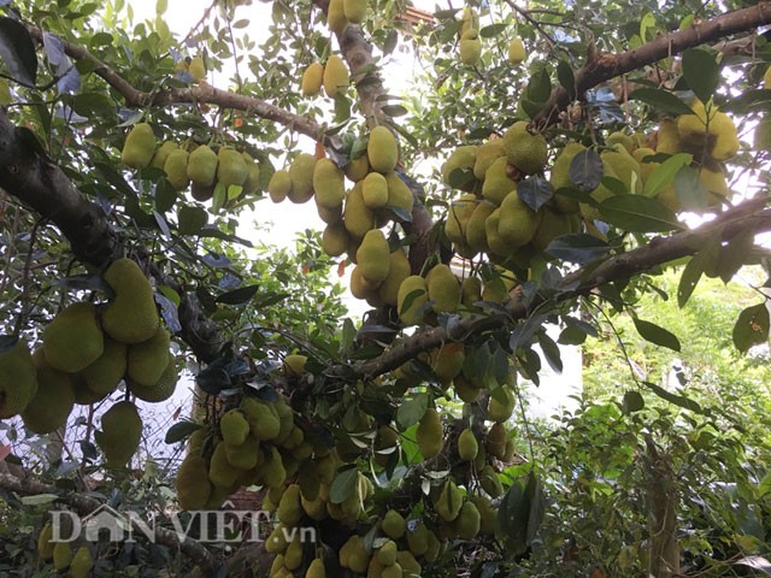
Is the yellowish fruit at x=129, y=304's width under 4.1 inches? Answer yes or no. No.
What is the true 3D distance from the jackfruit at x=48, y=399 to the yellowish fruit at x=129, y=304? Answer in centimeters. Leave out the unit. 44.6
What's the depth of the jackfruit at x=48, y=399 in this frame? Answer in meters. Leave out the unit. 2.690
